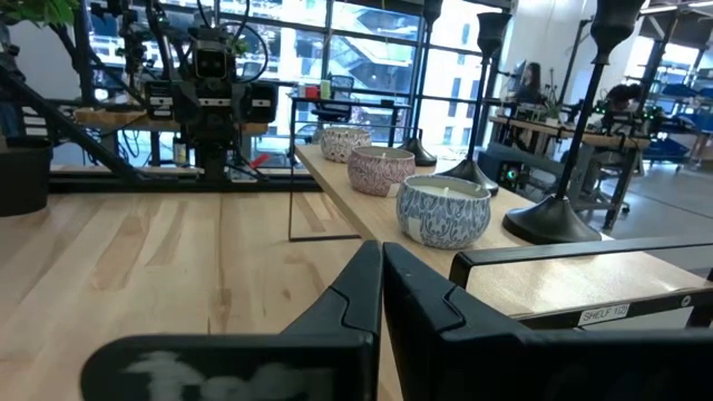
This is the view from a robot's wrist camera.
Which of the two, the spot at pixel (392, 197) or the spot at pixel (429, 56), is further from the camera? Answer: spot at pixel (429, 56)
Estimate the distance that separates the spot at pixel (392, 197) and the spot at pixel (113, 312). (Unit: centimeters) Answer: 29.8
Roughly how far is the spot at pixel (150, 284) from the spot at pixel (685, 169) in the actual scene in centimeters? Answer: 717.2
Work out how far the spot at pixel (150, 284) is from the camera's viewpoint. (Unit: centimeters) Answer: 40.6
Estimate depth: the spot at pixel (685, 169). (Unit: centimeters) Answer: 533.9
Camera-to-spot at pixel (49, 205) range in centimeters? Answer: 57.4
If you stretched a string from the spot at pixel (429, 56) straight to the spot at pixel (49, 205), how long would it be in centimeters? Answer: 472.7
